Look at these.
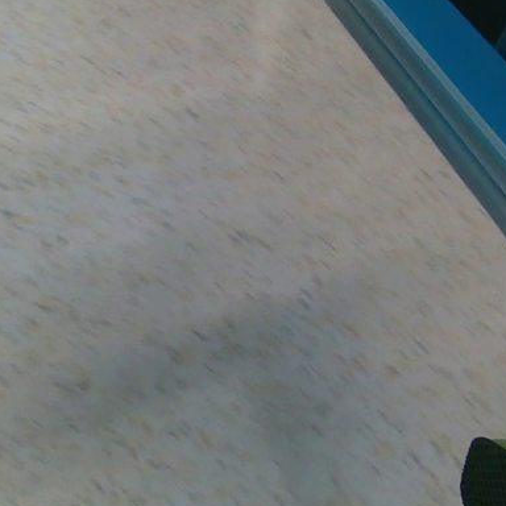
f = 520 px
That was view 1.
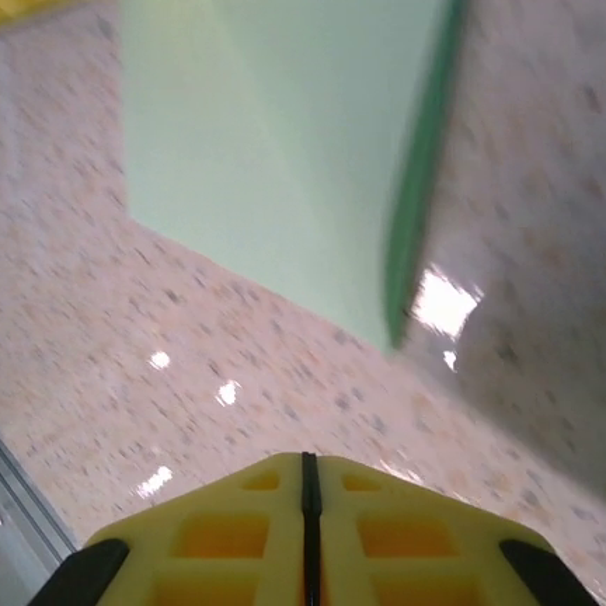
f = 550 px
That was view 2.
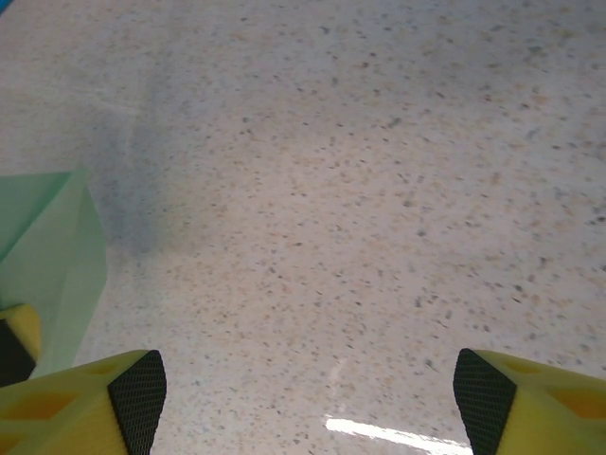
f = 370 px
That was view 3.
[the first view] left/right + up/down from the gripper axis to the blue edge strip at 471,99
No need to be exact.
144 mm to the right, 34 mm up.

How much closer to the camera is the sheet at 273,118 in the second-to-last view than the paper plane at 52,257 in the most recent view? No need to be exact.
148 mm.

